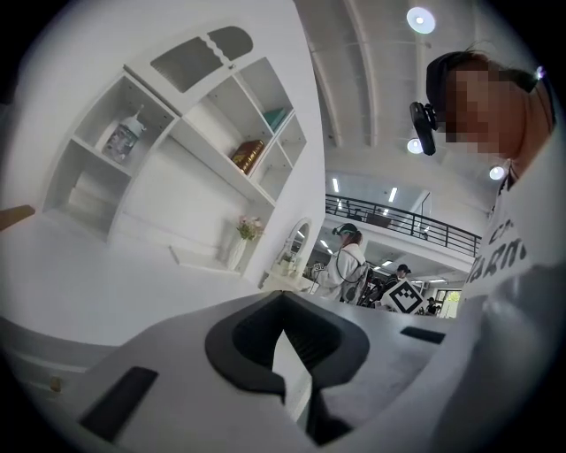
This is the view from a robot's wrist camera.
### What is the distance between the surface at (232, 117) and the surface at (209, 291), measured point to point? I need it in inches. Just the number.
36.9

### Farther one, the surface at (317, 234) or the surface at (209, 291)?
surface at (317, 234)

### Does the gap between the lens and the surface at (236, 282) exceed 50 inches? Reply YES or NO.
NO

### Please report the distance between the lens and the surface at (232, 117). I need it in inches. Just the number.
25.5

### From the camera, how far is the surface at (254, 125)? I need it in inches. Just the number.
26.3

### I'd like the distance from the camera to the surface at (228, 109). I need it in inches. Just the number.
23.3

### Estimate the camera's range to the surface at (396, 144). I need it in inches. Just the number.
168.2

